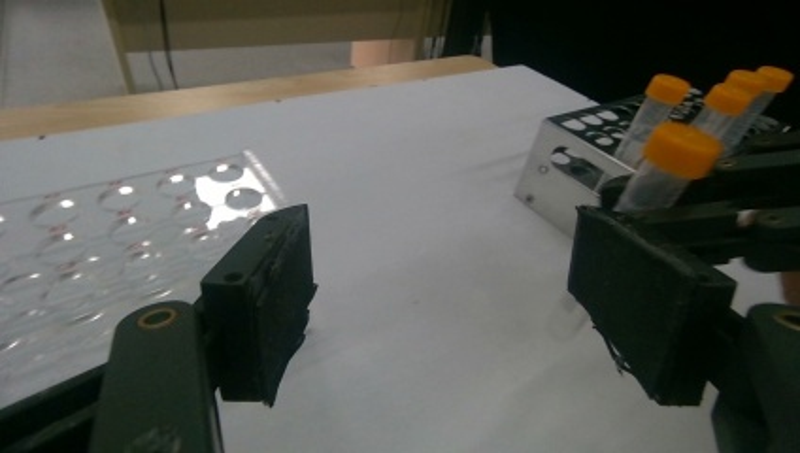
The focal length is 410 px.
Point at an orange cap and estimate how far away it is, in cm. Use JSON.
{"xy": [682, 150], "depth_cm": 13.1}
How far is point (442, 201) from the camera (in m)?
0.338
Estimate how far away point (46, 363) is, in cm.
16.7
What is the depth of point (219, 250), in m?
0.173
